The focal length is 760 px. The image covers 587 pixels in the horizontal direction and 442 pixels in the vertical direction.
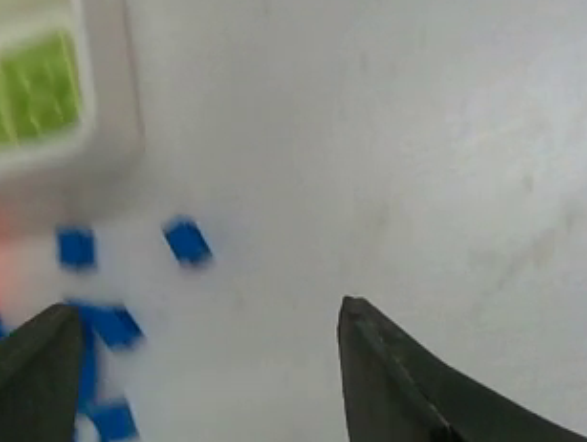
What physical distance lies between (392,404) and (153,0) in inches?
11.12

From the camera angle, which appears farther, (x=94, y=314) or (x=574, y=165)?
(x=94, y=314)

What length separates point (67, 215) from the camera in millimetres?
333

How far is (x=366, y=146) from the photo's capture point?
1.001ft

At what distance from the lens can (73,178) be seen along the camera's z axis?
1.041 ft

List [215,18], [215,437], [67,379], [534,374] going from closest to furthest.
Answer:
[67,379], [534,374], [215,437], [215,18]

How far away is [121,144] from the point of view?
0.291 meters

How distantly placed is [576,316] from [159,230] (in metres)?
0.167

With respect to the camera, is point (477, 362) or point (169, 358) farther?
point (169, 358)

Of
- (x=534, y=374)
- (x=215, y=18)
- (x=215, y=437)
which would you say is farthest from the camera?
(x=215, y=18)

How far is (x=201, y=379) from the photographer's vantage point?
0.309 metres

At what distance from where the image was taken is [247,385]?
303 millimetres

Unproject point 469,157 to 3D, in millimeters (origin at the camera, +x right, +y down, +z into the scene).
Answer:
(66, -24, 294)

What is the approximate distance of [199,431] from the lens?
0.305 metres

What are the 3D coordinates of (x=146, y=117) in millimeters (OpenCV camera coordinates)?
(-65, -46, 331)

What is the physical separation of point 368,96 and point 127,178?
10.9 cm

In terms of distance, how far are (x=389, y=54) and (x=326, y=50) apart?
0.026 metres

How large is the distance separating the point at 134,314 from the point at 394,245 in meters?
0.114

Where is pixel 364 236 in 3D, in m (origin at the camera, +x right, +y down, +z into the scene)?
(0.027, 0.006, 0.300)

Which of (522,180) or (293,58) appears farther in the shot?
(293,58)

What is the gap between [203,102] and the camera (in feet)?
1.070

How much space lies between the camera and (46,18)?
1.027 ft

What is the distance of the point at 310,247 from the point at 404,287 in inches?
1.58
